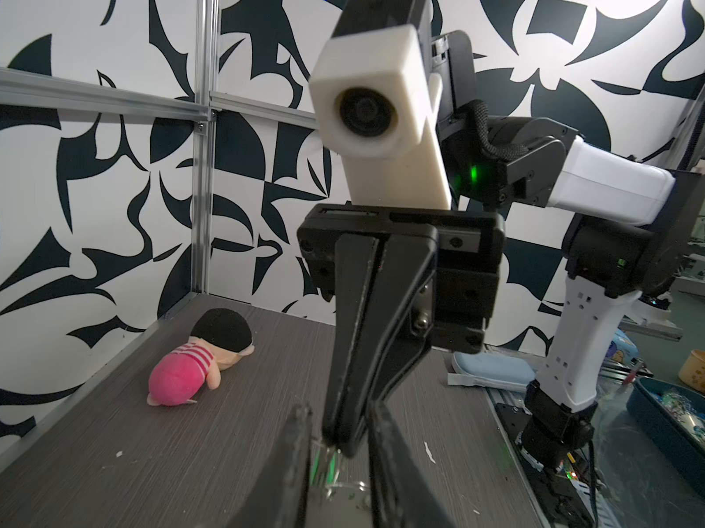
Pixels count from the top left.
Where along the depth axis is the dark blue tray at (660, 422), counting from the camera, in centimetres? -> It's roughly 59.8 cm from the lens.
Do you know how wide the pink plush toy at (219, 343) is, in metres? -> Something like 0.088 m.
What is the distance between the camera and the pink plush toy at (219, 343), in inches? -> 20.8 in or so.
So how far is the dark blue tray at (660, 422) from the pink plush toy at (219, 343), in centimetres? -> About 88.4 cm, straight-line.
